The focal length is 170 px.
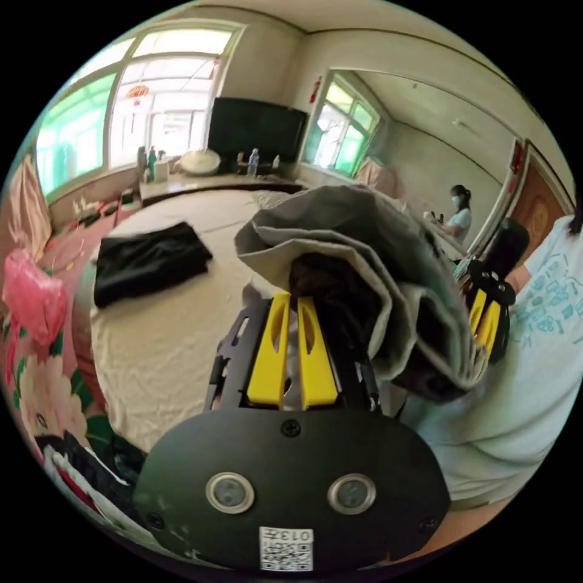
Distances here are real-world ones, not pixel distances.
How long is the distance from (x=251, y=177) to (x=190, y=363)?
152.4cm

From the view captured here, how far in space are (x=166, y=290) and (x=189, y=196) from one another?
814mm

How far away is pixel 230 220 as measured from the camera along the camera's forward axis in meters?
0.68

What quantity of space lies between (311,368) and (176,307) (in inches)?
15.24

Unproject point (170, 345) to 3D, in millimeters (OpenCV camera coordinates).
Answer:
(-246, 100, 278)

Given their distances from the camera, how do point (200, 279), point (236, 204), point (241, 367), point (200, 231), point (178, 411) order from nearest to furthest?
1. point (241, 367)
2. point (178, 411)
3. point (200, 279)
4. point (200, 231)
5. point (236, 204)

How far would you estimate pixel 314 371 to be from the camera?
0.232ft

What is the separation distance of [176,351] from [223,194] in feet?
3.33

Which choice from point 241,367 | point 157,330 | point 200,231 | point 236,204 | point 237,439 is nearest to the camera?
point 237,439

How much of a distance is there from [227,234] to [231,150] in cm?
129.6

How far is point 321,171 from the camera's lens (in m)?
1.38

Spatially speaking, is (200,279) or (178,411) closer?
(178,411)

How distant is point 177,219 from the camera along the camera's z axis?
60.6cm

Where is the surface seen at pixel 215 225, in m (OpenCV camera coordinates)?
(-0.327, -0.287, 0.626)

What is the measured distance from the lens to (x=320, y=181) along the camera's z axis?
4.685 feet

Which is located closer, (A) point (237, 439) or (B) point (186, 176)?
(A) point (237, 439)

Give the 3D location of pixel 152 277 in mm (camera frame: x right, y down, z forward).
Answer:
(-346, -44, 327)

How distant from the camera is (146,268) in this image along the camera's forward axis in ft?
1.07

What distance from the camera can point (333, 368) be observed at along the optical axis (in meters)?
0.07

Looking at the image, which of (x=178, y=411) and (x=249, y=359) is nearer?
(x=249, y=359)

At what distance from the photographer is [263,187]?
119.0 centimetres

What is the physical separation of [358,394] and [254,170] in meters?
1.66

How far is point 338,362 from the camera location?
0.244ft
